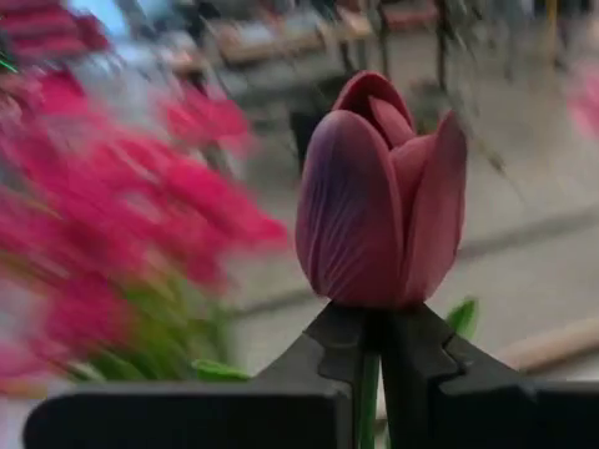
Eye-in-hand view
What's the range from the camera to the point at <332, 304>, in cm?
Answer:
Around 8.9 cm
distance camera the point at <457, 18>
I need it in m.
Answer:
Around 3.517 m
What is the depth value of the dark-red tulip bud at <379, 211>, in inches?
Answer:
Around 3.2 in
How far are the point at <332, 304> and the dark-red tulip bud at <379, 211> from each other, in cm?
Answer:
Around 2.4 cm
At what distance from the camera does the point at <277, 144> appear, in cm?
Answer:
Around 323.1 cm
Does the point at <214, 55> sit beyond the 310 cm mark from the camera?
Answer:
No
